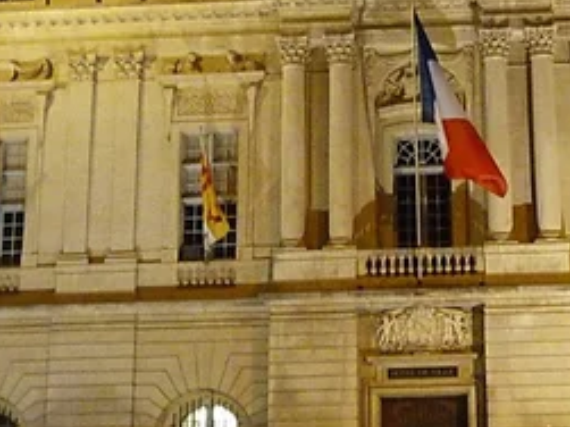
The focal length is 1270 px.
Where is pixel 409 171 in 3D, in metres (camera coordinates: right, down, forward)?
(2.60, -0.88, 26.41)

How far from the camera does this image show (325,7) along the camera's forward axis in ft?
87.0

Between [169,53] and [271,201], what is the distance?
13.2ft

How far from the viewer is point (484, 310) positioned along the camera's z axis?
24.3 m

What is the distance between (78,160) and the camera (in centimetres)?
2740

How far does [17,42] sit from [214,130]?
4.74 meters

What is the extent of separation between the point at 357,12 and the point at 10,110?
25.4ft

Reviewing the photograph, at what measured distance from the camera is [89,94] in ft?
90.8

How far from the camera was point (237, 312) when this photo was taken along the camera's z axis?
25904 mm

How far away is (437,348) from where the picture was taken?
24.6 metres

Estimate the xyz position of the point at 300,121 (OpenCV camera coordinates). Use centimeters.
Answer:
(33, -188, 2617)

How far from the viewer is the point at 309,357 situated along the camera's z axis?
80.9 feet

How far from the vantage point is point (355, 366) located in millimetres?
24598

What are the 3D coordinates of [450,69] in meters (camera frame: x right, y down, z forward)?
(3.46, -3.01, 26.44)

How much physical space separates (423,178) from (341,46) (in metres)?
3.20

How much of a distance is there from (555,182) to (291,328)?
5981 millimetres

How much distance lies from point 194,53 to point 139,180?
2972mm

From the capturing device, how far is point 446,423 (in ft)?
80.9
